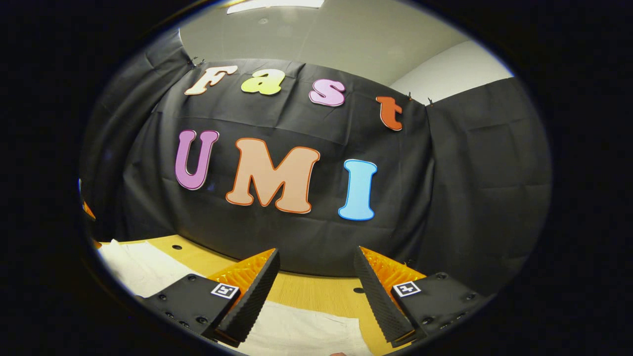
Input: Let me know whether the spot at x=305, y=224 is farther from the camera than 300 mm. Reply YES or NO.
Output: YES.
Input: is the camera less than 1000 mm away from the spot at x=306, y=221
Reply YES or NO.
Output: YES.
Input: For this image, determine the depth of the spot at x=290, y=119.
Output: 611 mm.
Input: What's the camera's distance to the spot at x=306, y=86?
Output: 650 mm.
Input: Which one is closer up, the spot at x=215, y=228 or the spot at x=378, y=87?
Output: The spot at x=215, y=228.
Input: How much distance separates the camera from the spot at x=251, y=205?
Output: 570 mm.
